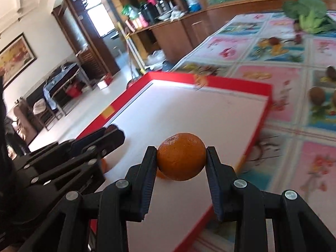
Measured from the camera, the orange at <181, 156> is 10.2 cm away.
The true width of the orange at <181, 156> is 3.2 cm.
